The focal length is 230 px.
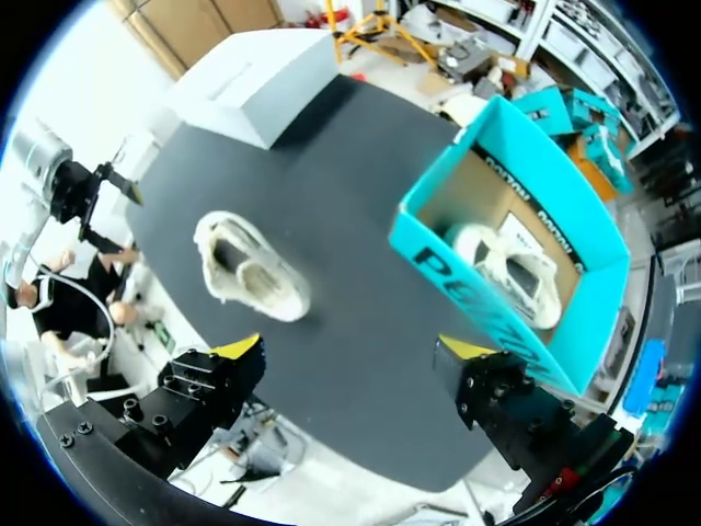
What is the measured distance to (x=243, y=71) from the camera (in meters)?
0.508

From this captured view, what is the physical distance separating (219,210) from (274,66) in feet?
1.619

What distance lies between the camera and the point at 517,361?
2.66 inches

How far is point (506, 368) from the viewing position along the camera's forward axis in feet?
0.211

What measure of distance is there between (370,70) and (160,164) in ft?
5.450

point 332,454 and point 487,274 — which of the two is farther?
point 332,454

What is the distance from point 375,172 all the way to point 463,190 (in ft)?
0.553

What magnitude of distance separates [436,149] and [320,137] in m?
0.236

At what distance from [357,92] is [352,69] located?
146.5cm

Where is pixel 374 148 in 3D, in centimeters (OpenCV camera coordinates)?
(4.7, -21.3, 41.2)

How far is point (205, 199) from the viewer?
43.2 cm

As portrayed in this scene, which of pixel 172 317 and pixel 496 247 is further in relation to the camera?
pixel 172 317

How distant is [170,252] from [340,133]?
0.467 m

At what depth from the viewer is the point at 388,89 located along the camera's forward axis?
132.7 centimetres

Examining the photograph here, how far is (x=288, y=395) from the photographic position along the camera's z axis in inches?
13.85

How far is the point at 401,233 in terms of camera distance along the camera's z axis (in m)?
0.287

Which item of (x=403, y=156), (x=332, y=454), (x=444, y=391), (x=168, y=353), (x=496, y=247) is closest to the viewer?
(x=496, y=247)

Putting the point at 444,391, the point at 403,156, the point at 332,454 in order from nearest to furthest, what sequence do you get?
the point at 444,391 → the point at 403,156 → the point at 332,454

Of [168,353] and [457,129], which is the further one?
[168,353]

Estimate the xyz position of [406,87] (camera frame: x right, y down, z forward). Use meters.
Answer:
(0.417, -1.253, 1.319)

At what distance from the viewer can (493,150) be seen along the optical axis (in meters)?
0.344

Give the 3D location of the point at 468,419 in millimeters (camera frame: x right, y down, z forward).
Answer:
(46, 63, 66)

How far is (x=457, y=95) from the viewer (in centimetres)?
107.0
